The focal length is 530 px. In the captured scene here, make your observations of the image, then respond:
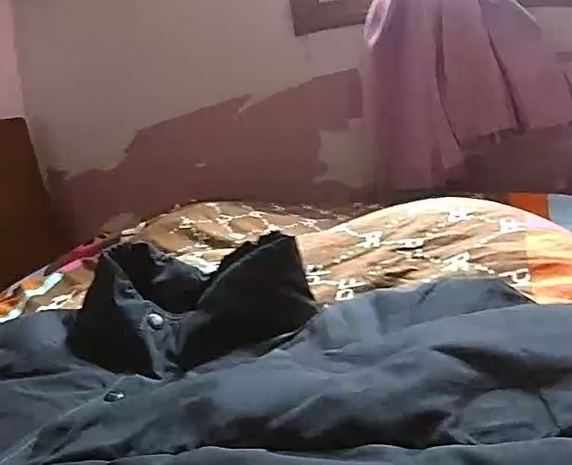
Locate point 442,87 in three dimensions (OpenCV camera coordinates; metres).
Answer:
(0.327, -0.326, 1.092)

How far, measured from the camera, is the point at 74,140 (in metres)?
1.555

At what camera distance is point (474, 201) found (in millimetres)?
578

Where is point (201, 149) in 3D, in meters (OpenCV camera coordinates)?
(-0.229, -0.231, 1.430)

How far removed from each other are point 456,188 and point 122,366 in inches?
35.59

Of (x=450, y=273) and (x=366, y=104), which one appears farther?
(x=366, y=104)

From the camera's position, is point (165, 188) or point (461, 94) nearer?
point (461, 94)

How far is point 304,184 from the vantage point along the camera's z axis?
4.427 feet

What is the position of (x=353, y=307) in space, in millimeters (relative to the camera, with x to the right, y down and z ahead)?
(45, 50, 348)

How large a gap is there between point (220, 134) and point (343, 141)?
0.335 m

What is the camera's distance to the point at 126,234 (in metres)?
1.115

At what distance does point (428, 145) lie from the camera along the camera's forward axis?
1.117 metres

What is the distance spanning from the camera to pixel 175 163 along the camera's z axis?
57.63 inches

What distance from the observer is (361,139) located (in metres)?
1.272

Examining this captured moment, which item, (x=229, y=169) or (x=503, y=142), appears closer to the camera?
(x=503, y=142)

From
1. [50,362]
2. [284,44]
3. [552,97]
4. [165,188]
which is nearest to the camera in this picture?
[50,362]

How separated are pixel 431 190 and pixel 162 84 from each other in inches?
31.10

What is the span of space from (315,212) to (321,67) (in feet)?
1.340

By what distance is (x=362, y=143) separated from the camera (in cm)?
127.6

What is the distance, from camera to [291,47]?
1.295 metres

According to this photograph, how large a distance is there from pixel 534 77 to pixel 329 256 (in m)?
0.778

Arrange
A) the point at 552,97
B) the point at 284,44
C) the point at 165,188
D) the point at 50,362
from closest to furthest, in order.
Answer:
the point at 50,362, the point at 552,97, the point at 284,44, the point at 165,188

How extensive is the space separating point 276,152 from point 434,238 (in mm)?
880
